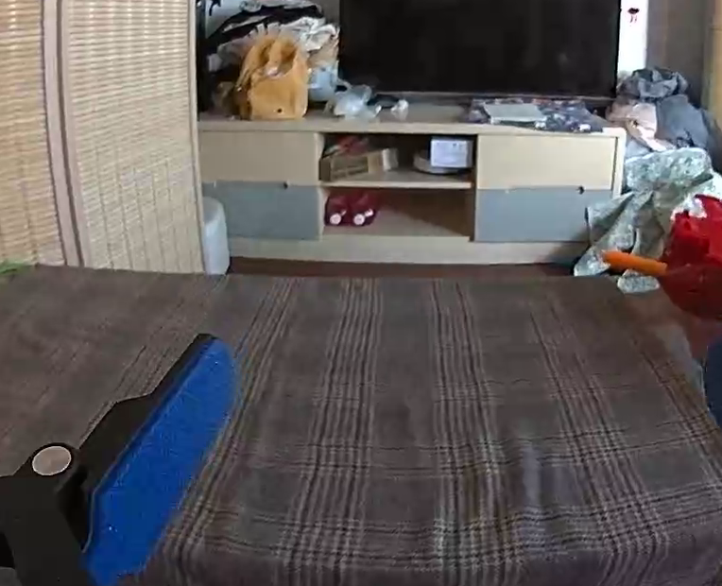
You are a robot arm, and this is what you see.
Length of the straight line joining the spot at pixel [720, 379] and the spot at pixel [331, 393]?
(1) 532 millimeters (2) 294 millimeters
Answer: 1
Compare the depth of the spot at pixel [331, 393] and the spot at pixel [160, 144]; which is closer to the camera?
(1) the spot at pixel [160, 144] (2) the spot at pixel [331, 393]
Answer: 2
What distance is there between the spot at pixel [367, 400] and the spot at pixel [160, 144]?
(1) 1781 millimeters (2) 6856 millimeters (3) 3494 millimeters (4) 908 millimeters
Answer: 4
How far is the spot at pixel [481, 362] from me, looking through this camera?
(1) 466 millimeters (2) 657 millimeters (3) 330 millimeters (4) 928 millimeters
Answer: 2
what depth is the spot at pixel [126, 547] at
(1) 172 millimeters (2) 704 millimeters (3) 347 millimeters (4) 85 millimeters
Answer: 4
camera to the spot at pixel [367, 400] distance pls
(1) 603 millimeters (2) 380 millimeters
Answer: 1
